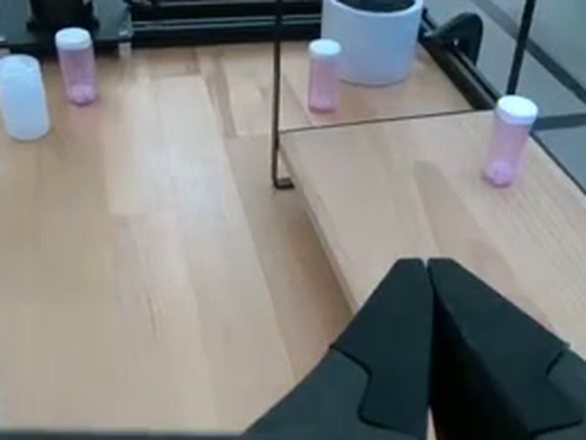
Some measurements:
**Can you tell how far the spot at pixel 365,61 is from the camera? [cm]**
66.1 centimetres, roughly.

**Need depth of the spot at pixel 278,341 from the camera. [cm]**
43.1 centimetres or so.

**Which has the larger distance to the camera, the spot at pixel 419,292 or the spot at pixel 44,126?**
The spot at pixel 44,126 sits farther back.

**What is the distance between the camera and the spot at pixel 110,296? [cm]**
That's 45.5 centimetres.

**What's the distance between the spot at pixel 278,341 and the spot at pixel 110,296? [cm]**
11.3 centimetres or so.

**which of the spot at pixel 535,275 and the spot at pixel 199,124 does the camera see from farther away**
The spot at pixel 199,124, it's more distant.

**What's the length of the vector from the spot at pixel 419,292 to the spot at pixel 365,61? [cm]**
Straight line: 59.3 centimetres.

